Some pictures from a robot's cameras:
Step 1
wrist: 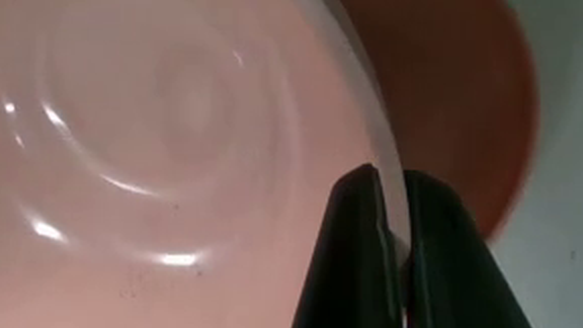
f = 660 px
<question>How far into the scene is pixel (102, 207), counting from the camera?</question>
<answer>approximately 18.7 cm</answer>
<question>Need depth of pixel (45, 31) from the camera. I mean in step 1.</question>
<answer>approximately 16.8 cm</answer>
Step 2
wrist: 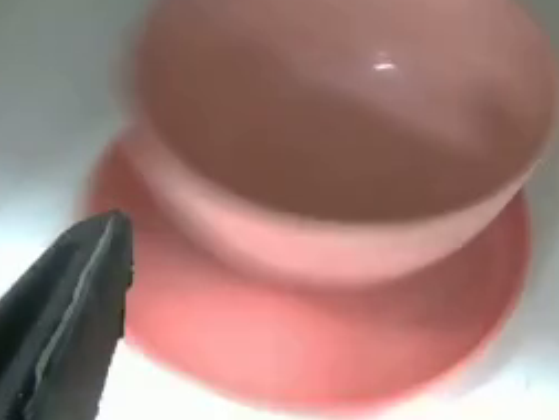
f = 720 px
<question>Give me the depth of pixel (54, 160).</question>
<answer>approximately 34.5 cm</answer>
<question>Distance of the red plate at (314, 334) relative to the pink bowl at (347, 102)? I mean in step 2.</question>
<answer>approximately 10.5 cm</answer>
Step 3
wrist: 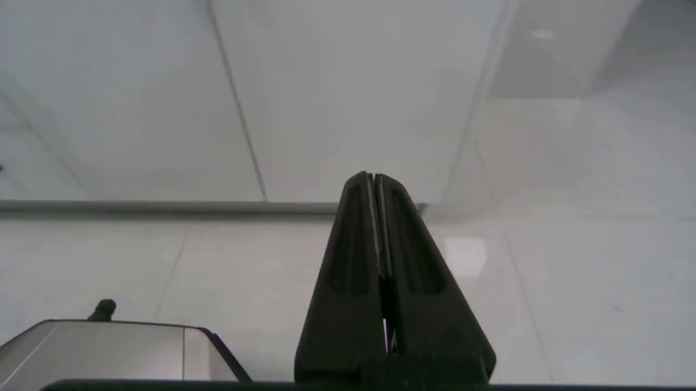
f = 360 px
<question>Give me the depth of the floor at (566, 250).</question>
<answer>approximately 86.1 cm</answer>
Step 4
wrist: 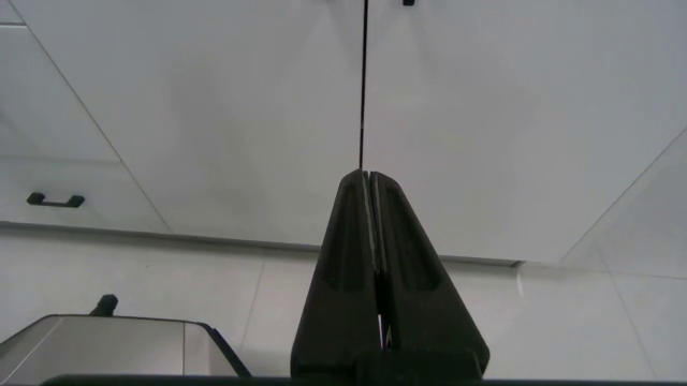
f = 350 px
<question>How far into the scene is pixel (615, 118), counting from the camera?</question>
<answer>approximately 46.4 cm</answer>
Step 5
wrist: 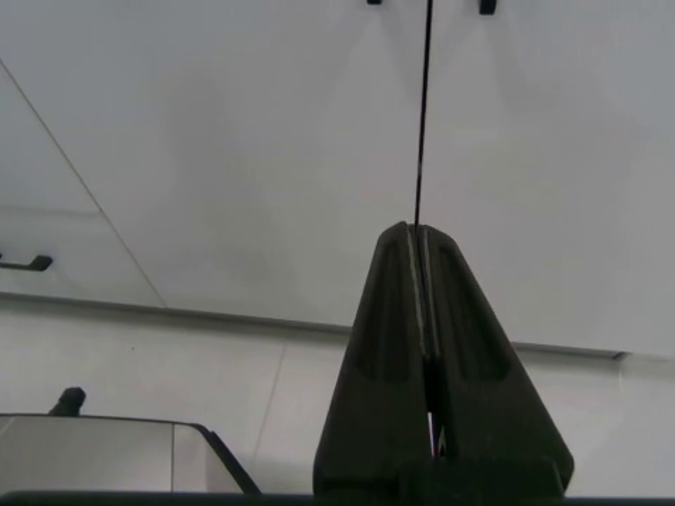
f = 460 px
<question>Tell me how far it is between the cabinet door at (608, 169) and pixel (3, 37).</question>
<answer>approximately 58.1 cm</answer>
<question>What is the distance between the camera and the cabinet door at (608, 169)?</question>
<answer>approximately 44.8 cm</answer>
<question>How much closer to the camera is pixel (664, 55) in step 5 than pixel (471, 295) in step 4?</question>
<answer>42.3 cm</answer>
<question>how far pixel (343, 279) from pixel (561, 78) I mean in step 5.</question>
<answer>approximately 39.3 cm</answer>
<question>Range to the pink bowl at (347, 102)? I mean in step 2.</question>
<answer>approximately 31.5 cm</answer>
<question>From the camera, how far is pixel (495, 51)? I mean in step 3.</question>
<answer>approximately 54.2 cm</answer>
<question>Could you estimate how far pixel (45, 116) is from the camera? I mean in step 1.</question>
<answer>approximately 18.2 cm</answer>
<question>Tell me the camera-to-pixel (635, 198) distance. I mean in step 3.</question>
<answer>approximately 96.2 cm</answer>
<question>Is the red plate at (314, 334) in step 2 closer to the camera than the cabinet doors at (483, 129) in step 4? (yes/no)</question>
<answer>yes</answer>
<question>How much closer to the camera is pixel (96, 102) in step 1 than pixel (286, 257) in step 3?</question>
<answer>66.5 cm</answer>
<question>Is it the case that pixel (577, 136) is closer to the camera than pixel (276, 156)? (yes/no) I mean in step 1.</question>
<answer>no</answer>
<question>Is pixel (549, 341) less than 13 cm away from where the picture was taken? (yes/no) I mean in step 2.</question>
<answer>no</answer>
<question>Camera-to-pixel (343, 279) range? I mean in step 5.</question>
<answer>approximately 67.2 cm</answer>
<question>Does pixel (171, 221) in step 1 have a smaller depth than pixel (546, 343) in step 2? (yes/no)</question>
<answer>yes</answer>
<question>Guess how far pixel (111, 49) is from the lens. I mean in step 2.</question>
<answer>approximately 39.1 cm</answer>
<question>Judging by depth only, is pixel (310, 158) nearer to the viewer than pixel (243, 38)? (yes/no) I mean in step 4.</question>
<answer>no</answer>
